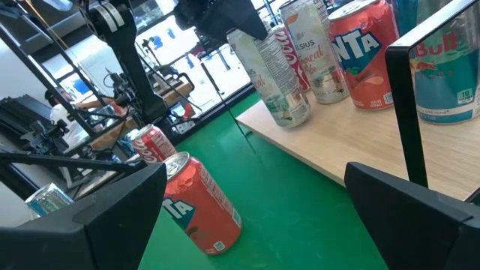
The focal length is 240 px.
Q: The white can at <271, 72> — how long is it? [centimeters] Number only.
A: 13.6
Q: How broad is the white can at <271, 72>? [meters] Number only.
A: 0.051
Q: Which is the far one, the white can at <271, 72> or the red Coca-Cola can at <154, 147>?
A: red Coca-Cola can
